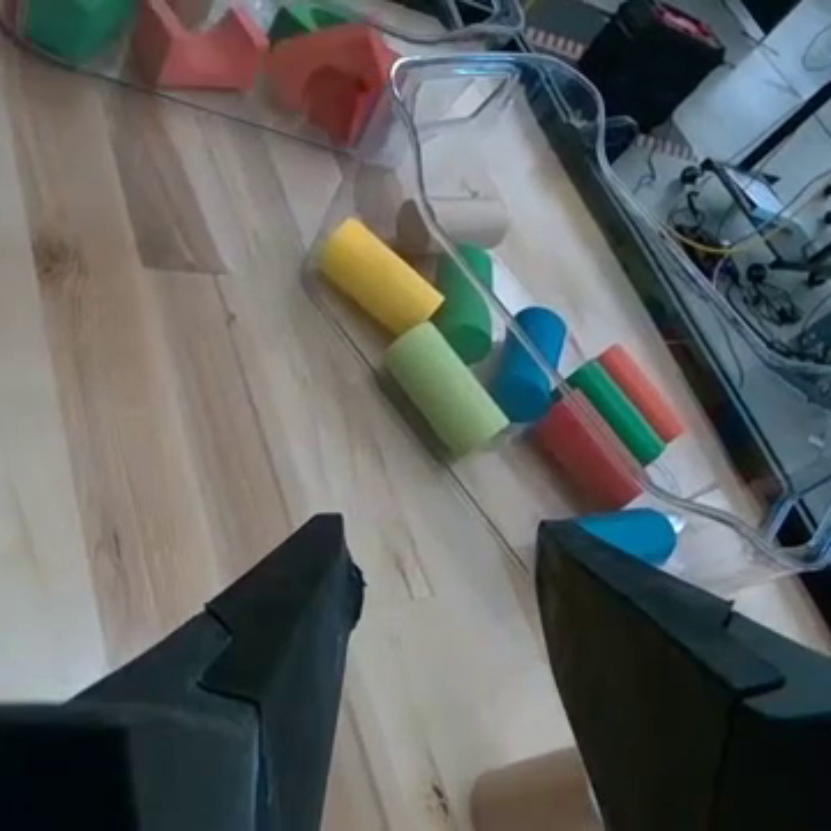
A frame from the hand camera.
Which way, left or right, would the plain light wooden cylinder at (532,795) travel in the picture if someone kicked it straight away from the green block at (70,33)? right
Does the green block at (70,33) fail to be nearer the camera than the plain light wooden cylinder at (532,795)? yes
Knock the blue block at (520,388) into the green block at (70,33): which way does the green block at (70,33) go on camera, left or right? left
Turn the image a quarter turn counterclockwise. Which of the blue block at (520,388) or the green block at (70,33) would then be further right? the blue block
When listing objects in order starting from the image's right edge, does the blue block at (520,388) come after or before the gripper? before
